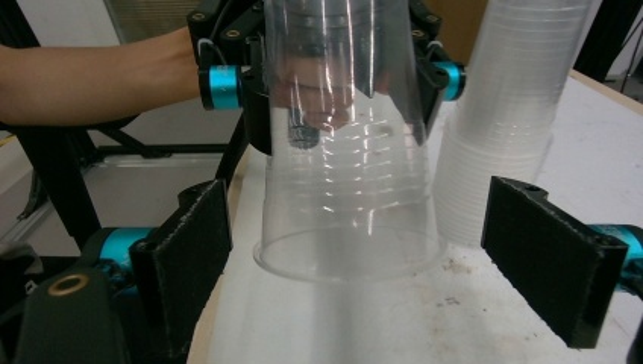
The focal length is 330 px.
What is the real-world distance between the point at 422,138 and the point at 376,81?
0.025 meters

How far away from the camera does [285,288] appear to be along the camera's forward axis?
0.781ft

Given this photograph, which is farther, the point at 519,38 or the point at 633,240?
the point at 519,38

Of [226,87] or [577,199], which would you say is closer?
[226,87]

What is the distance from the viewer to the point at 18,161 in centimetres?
162.8

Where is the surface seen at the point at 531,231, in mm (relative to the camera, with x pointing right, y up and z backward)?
(53, -12, -82)

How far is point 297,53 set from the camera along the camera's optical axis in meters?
0.101

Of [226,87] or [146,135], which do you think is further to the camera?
[146,135]

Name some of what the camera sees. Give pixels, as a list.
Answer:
- cup [349,175]

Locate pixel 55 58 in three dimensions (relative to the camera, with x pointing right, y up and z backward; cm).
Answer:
(-25.6, 11.9, -31.6)

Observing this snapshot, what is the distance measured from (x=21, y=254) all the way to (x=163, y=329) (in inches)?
20.58

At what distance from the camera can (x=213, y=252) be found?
0.291 feet

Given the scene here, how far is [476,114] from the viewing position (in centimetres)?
20.9

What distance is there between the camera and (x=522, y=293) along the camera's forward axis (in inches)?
3.40

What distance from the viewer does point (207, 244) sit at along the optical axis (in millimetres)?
85

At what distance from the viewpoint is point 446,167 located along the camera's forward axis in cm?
24.2

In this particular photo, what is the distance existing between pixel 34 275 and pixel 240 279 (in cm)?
32.9
